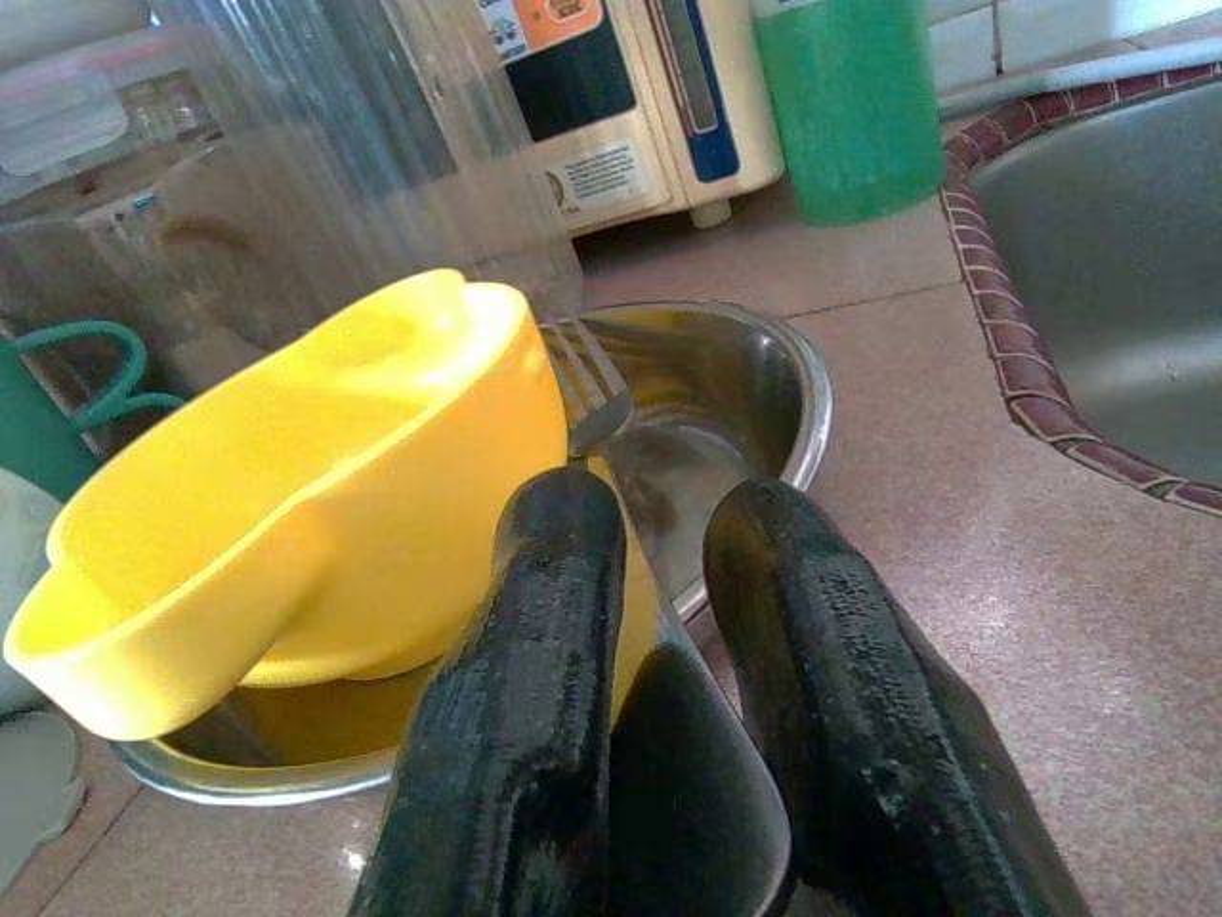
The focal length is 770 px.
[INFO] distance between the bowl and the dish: 10.6 cm.
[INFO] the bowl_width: 10.2 cm.
